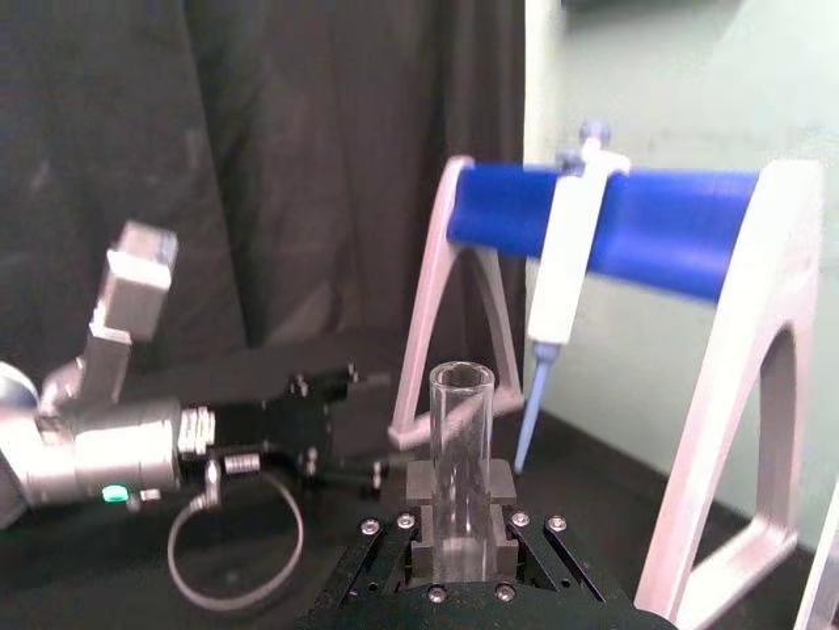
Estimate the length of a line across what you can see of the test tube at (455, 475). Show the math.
Physical size: about 1.5 cm
Edges: (433, 475), (489, 475)
Size in the image = 489 - 433 = 56 px
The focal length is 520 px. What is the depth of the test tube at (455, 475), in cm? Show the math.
Distance from the camera = focal length * physical size / size in the image = 520 * 1.5 / 56 = 13.9 cm
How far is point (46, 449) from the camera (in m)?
0.29
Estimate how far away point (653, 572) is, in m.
0.31
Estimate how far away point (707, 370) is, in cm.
27.3
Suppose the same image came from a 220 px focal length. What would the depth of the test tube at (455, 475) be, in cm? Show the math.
Distance from the camera = focal length * physical size / size in the image = 220 * 1.5 / 56 = 5.9 cm
